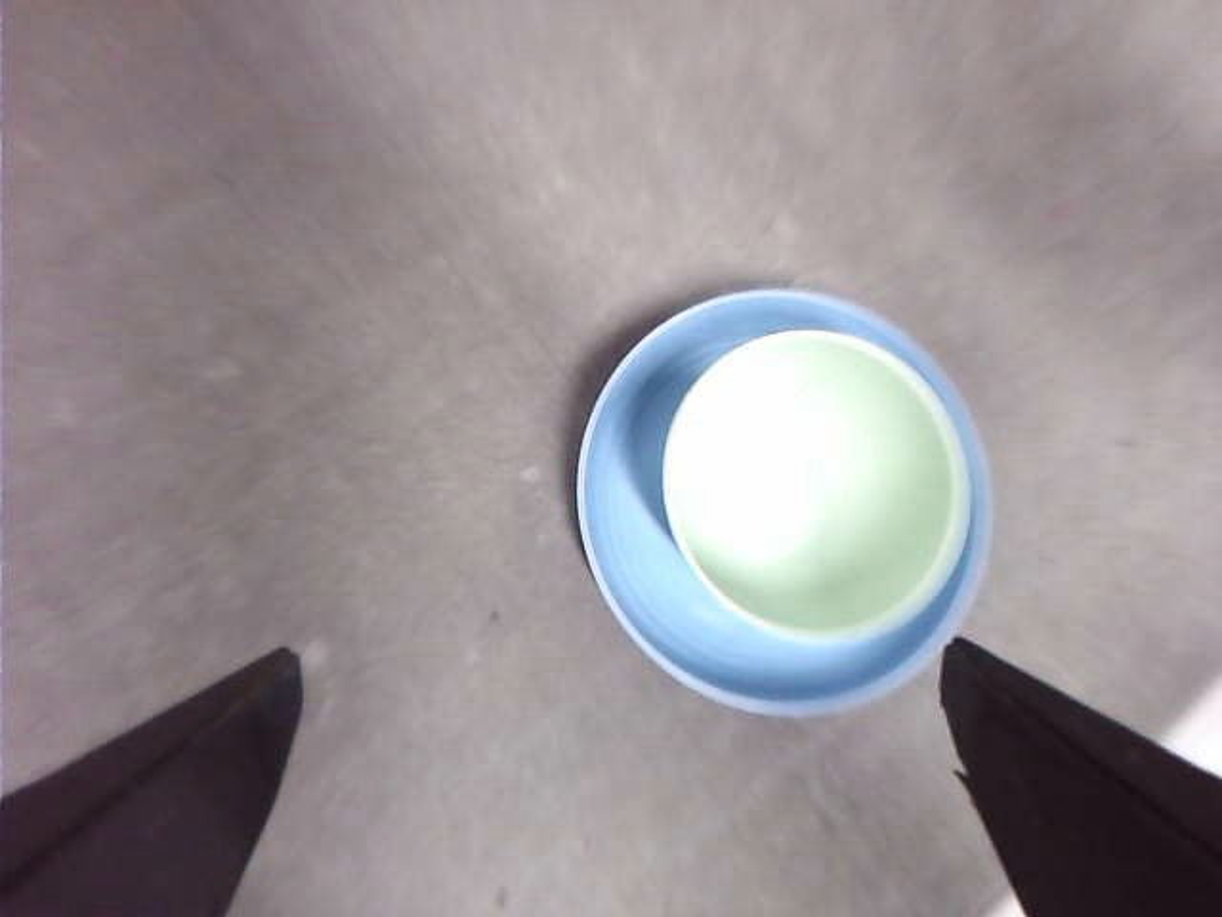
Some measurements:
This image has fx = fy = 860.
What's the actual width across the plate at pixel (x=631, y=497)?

8.0 inches

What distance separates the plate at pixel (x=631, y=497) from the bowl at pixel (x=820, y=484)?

3.8 inches

